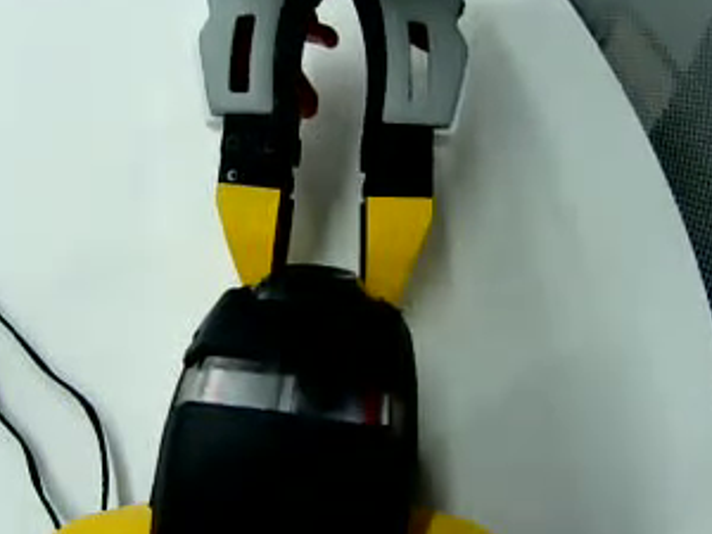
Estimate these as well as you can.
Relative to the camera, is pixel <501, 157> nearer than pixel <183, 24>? Yes.
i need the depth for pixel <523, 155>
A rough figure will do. The distance from the camera to pixel <523, 155> is 9 inches.
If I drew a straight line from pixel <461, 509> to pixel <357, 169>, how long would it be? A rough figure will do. Measured in 3D, the distance from pixel <461, 509> to pixel <357, 169> is 6 inches.
